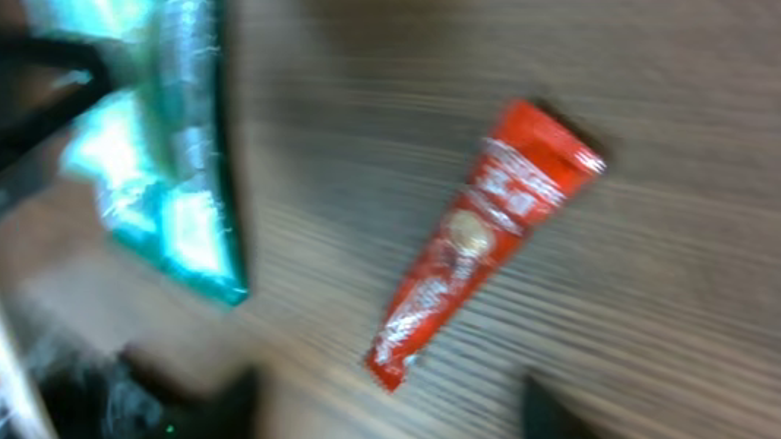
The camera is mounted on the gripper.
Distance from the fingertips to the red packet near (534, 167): 9.3 cm.
